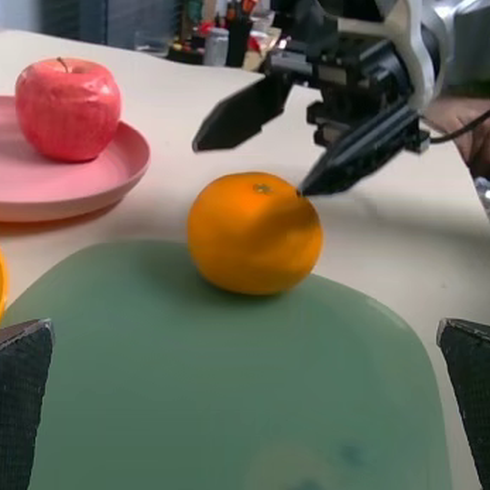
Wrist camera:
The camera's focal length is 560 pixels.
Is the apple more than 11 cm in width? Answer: no
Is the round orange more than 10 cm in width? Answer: no
